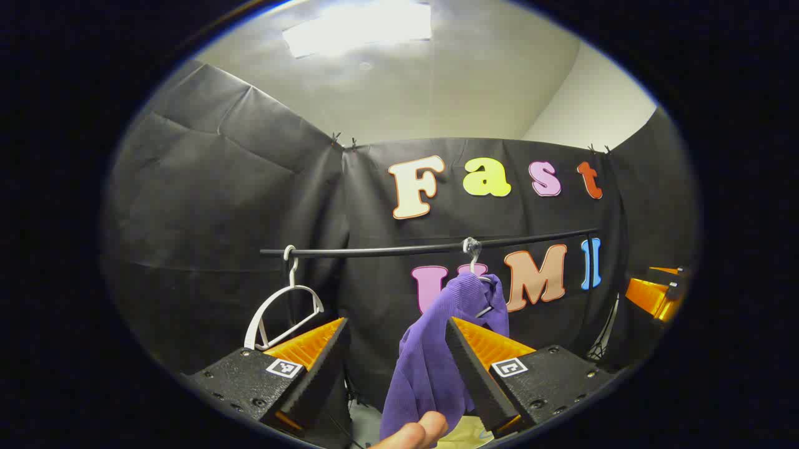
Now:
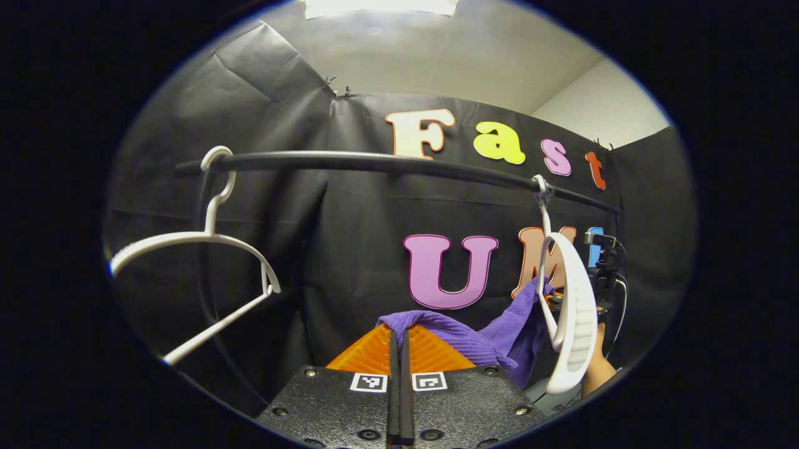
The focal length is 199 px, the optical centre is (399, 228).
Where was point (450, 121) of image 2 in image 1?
[441, 167]
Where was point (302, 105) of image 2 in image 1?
[319, 170]
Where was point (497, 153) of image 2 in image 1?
[484, 189]
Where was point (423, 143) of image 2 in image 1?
[420, 191]
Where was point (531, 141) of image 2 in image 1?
[518, 168]
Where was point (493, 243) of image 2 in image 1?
[483, 268]
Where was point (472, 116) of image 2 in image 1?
[462, 154]
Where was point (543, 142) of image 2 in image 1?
[531, 166]
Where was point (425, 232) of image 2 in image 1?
[427, 264]
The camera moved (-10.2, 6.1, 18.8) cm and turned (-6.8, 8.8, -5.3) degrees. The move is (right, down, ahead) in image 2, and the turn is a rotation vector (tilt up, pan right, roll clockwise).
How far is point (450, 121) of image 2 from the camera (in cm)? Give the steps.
Match in image 1: (441, 167)
Lens distortion: too large to triangulate
Estimated depth ≈ 65.6 cm
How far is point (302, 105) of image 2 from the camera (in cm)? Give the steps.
Match in image 1: (319, 170)
Lens distortion: too large to triangulate
Estimated depth ≈ 48.5 cm
